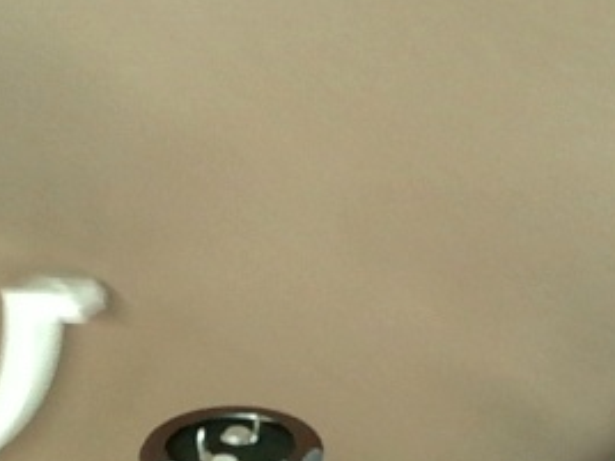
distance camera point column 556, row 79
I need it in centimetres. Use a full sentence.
From where the picture was taken, point column 556, row 79 is about 29.9 cm away.
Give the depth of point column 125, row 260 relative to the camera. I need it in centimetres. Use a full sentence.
From the viewpoint of this photo, point column 125, row 260 is 33.1 cm away.
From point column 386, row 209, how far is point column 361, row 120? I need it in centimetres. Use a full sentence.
Going straight from point column 386, row 209 to point column 361, row 120 covers 3.2 cm.
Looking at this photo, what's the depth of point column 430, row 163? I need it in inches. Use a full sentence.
Seen from the camera, point column 430, row 163 lies at a depth of 12.2 in.
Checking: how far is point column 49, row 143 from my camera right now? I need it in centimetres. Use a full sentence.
The depth of point column 49, row 143 is 32.6 cm.
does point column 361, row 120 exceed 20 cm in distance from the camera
Yep.
